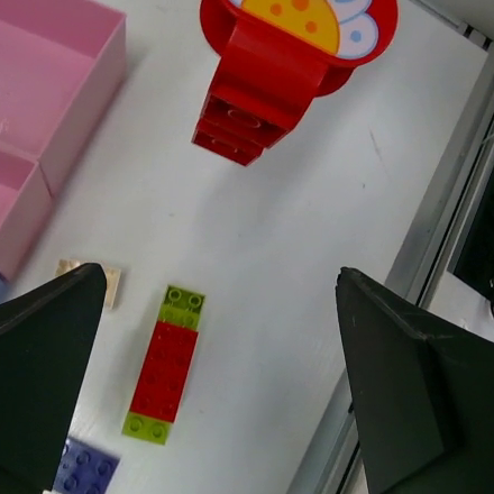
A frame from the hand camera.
**Question:** If I wanted my jaws lined up with the lime green lego near (148, 429), how far would I slide sideways? Use cm.
**Answer:** 5.2 to the left

**Question:** I want to know the distance between the gripper fingertips and the red lego near (163, 375). Use cm. Leave out the unit.
**Answer:** 17.8

